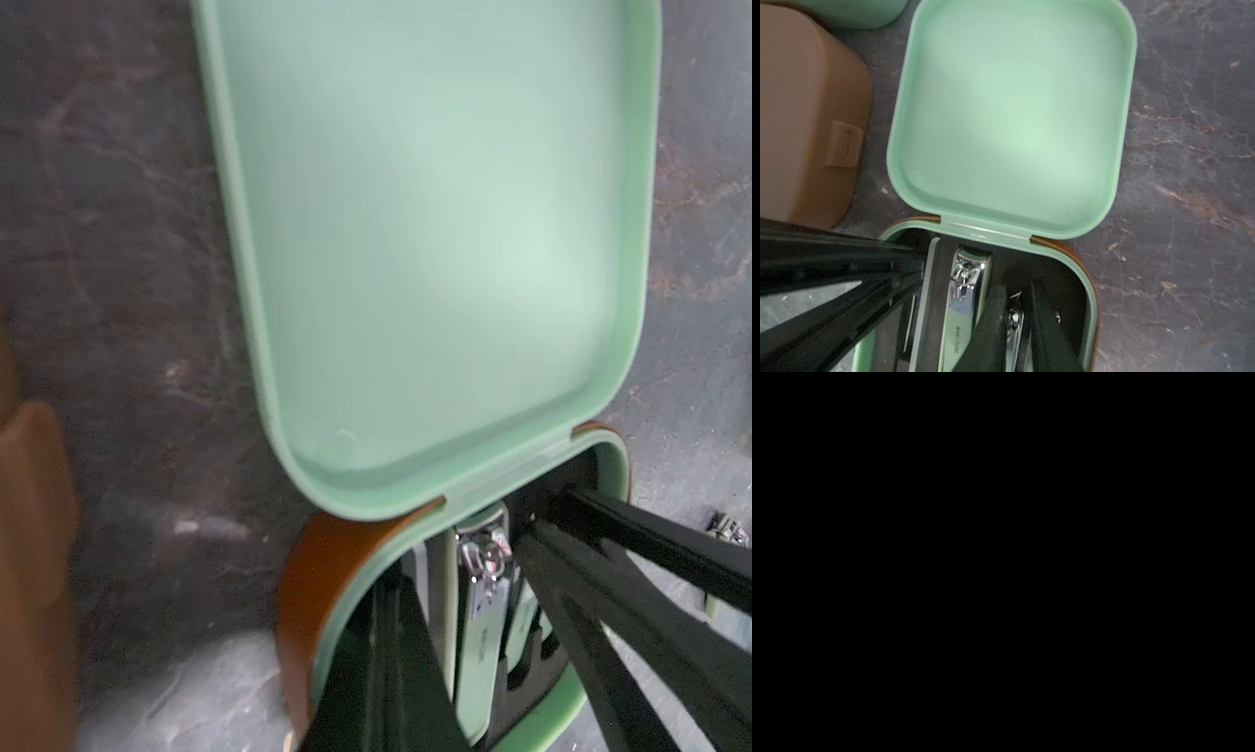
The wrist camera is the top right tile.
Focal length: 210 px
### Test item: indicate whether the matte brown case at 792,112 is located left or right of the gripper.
Left

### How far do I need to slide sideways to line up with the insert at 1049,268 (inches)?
0.6 inches to the right

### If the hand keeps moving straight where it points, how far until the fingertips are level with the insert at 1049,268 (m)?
0.014 metres

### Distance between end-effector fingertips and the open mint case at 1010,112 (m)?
0.084 metres

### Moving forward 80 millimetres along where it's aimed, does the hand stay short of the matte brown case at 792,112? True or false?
False

